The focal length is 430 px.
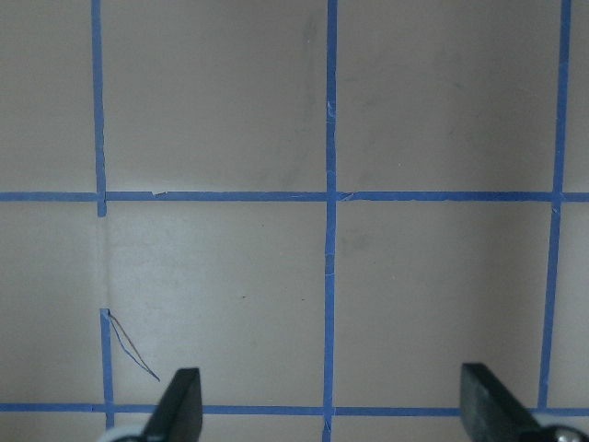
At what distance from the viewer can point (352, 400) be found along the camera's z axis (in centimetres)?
47.8

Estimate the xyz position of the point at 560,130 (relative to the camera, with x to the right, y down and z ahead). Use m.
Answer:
(0.275, -0.095, 0.444)

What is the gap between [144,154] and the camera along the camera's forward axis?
17.84 inches

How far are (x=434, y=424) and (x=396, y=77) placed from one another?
382 mm

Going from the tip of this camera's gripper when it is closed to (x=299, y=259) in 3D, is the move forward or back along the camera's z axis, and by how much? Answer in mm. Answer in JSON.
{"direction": "forward", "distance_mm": 302}

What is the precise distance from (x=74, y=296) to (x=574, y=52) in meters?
0.589

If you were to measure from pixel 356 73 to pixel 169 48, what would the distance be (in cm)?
19.4

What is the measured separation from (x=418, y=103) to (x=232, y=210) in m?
0.224

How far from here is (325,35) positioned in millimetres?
438

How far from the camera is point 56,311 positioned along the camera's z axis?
1.550ft

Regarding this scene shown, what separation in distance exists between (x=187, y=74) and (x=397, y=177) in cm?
24.4

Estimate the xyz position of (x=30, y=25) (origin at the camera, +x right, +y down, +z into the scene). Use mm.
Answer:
(-276, -203, 441)

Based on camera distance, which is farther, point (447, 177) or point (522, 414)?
point (447, 177)

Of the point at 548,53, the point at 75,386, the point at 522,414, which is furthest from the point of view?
the point at 75,386

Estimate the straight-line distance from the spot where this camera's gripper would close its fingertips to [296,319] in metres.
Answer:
0.314

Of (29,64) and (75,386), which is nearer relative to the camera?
(29,64)

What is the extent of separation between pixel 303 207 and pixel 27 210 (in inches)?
11.75

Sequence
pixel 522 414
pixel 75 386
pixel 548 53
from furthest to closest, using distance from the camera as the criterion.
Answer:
pixel 75 386 → pixel 548 53 → pixel 522 414

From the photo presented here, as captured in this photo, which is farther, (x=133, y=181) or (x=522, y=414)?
(x=133, y=181)

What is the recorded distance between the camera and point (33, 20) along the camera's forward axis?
1.444 ft

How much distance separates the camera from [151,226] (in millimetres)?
461

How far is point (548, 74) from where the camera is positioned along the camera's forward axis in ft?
1.438

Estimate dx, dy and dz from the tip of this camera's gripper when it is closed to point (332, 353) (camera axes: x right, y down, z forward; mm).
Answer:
(28, 88, 313)

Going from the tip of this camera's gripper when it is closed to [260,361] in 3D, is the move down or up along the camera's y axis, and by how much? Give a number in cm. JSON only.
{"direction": "down", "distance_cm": 9.8}

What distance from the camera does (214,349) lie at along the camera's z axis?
47.4 centimetres

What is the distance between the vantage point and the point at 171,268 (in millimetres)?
466

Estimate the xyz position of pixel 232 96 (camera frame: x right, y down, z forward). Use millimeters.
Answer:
(-67, -130, 445)
